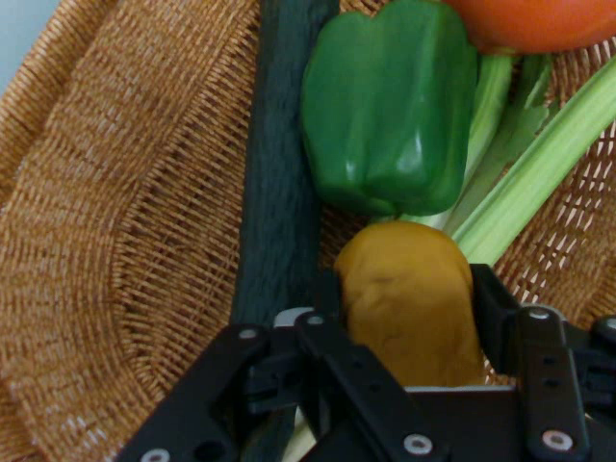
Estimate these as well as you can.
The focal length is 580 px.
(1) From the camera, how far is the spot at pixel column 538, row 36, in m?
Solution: 0.227 m
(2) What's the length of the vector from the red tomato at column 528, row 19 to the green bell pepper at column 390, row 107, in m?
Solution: 0.062 m
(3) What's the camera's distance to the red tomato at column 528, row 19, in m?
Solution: 0.222 m
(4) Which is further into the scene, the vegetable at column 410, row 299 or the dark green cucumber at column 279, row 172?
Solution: the dark green cucumber
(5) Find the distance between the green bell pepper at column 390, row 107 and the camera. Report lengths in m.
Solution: 0.220 m
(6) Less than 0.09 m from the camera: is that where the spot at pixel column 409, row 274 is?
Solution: nope
